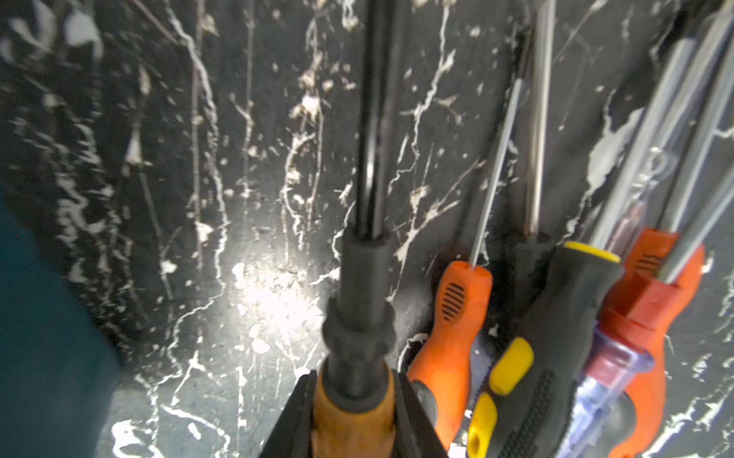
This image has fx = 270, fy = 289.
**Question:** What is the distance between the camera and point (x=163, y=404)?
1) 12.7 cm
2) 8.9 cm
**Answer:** 1

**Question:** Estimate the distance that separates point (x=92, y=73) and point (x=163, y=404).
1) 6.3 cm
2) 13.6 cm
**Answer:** 2

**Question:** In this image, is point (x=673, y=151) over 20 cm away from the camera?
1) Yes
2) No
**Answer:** 2

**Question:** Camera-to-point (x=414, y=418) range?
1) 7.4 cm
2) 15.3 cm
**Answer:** 1

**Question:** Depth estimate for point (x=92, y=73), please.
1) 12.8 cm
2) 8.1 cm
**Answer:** 2

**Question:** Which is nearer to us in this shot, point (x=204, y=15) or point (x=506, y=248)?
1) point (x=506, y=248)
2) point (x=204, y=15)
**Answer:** 2

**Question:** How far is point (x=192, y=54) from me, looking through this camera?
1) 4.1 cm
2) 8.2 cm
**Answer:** 2

